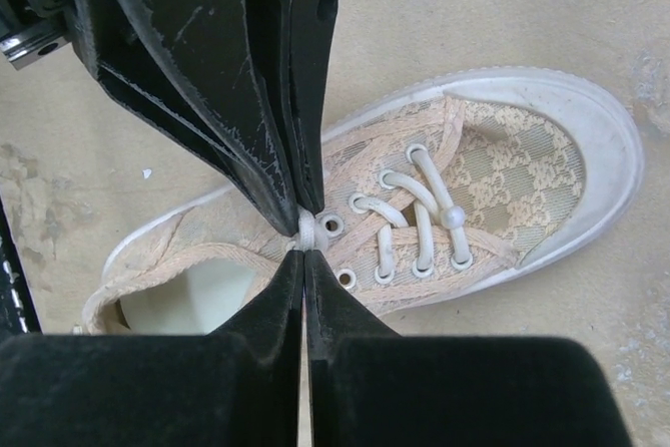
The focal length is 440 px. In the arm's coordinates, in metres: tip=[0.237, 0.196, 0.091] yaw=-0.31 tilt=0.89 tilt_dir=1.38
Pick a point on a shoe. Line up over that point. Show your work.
Shoe: pixel (485, 165)
Going straight down, the gripper lands at: (328, 238)
Gap right in the picture ≈ 0.071 m
Gap up in the picture ≈ 0.035 m
Picture right, in the arm's axes = (cos(yaw), sin(yaw)) = (cos(-0.31), sin(-0.31)) = (0.952, -0.305)
Picture up, in the arm's axes = (-sin(yaw), cos(yaw)) = (0.305, 0.952)
Move = gap right * picture right + gap up * picture up = 0.071 * (0.952, -0.305) + 0.035 * (0.305, 0.952) = (0.078, 0.012) m
Goal = tip + move = (0.237, 0.196) + (0.078, 0.012) = (0.315, 0.208) m
Distance to move = sqrt(0.078^2 + 0.012^2) = 0.079 m
Lined up to begin with (within 0.02 m)? 0.079 >= 0.02, so no
